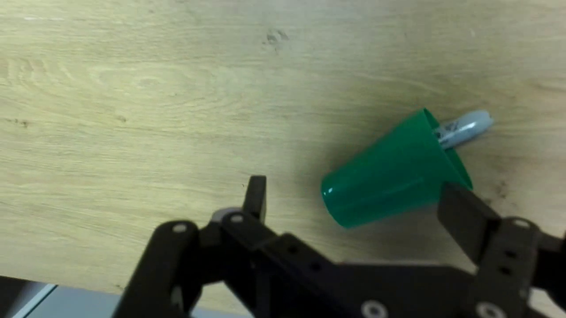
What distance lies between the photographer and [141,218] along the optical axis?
1.293 feet

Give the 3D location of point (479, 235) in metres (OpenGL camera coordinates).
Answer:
(0.076, -0.030, -0.127)

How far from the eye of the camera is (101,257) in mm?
436

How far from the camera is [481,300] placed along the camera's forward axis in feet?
0.236

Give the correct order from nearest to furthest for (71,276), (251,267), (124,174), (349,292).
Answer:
1. (349,292)
2. (251,267)
3. (124,174)
4. (71,276)

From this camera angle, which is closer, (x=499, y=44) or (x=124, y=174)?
(x=499, y=44)

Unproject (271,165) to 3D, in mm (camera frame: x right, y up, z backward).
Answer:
(-15, -6, -333)

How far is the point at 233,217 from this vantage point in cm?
11.5

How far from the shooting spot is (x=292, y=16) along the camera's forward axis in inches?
10.59

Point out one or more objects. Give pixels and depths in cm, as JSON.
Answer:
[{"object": "grey marker", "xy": [467, 128], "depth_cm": 26.1}]

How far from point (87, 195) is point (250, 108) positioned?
242mm

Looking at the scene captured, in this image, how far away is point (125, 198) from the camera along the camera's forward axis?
385 millimetres

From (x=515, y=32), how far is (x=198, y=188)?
0.321 m

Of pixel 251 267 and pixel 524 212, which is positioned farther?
pixel 524 212

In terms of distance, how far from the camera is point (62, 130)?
359mm

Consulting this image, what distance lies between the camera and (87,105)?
0.340 meters

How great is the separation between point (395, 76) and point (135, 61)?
240 millimetres

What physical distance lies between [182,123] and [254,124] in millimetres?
75
